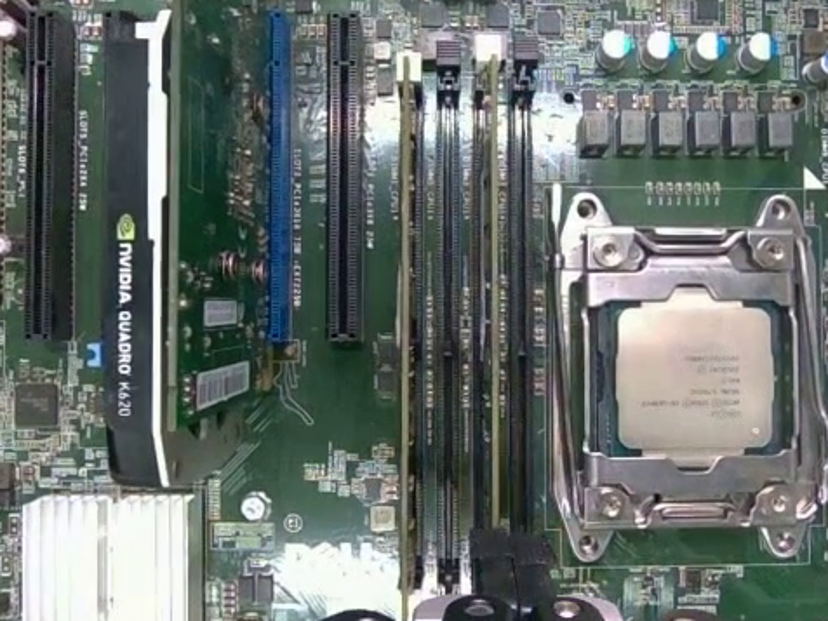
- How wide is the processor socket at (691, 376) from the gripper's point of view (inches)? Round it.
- 2 inches
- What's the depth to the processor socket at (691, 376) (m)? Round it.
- 0.19 metres
